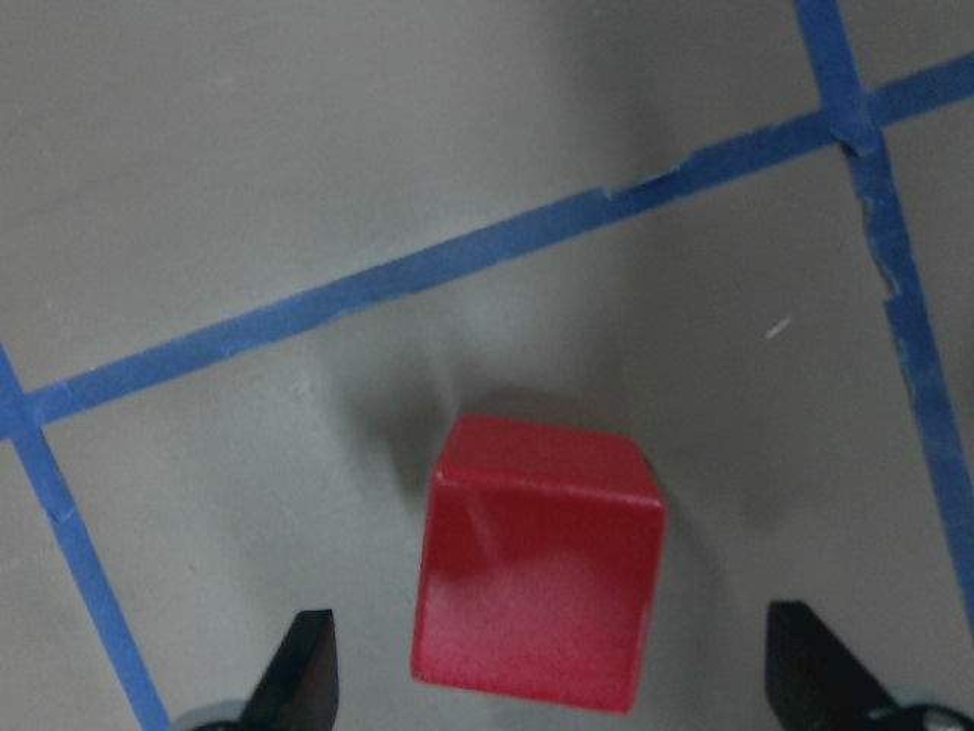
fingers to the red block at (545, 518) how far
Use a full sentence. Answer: Right now, the red block at (545, 518) is 31 millimeters from the gripper tips.
